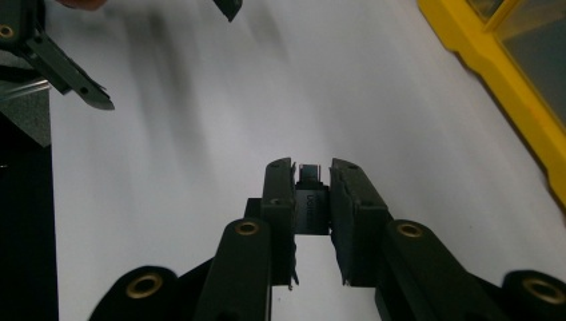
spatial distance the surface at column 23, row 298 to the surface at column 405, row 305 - 282 mm
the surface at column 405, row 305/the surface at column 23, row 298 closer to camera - The surface at column 405, row 305
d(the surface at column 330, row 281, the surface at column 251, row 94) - 144 mm
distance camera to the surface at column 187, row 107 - 223 mm
